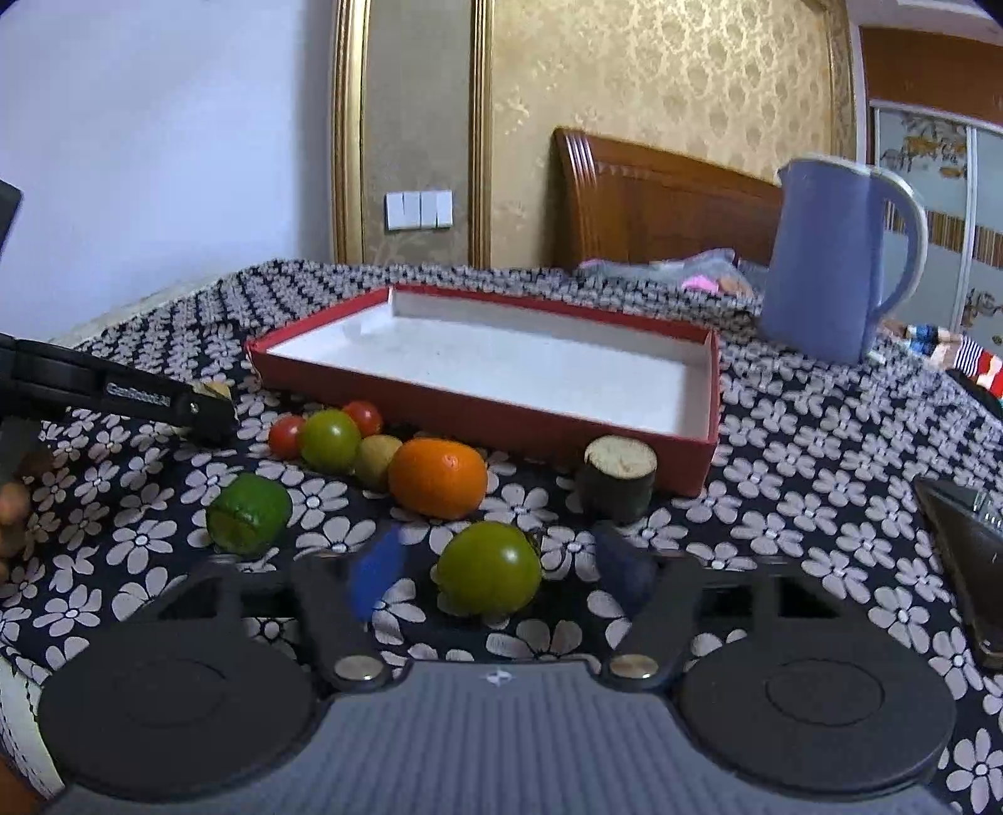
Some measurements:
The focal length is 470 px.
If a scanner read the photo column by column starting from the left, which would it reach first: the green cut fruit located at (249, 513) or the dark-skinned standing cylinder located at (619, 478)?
The green cut fruit
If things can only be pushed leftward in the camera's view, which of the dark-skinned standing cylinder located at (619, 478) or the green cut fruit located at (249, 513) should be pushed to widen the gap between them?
The green cut fruit
